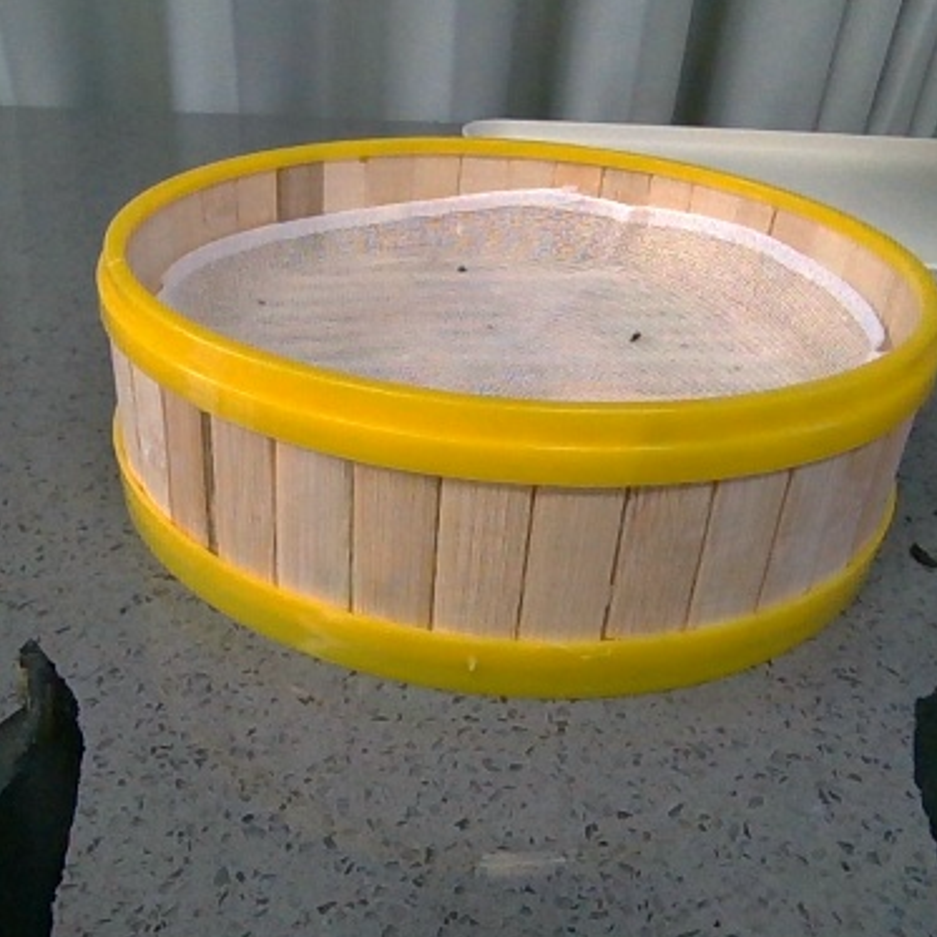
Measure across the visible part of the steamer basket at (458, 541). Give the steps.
Actual span: about 17.6 cm
Edge pixels: (120, 389), (902, 445)
Span in the image = sqrt((902 - 120)^2 + (445 - 389)^2) = 784 px
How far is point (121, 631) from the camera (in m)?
0.224
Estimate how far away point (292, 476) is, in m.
0.198
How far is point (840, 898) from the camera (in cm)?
17.2
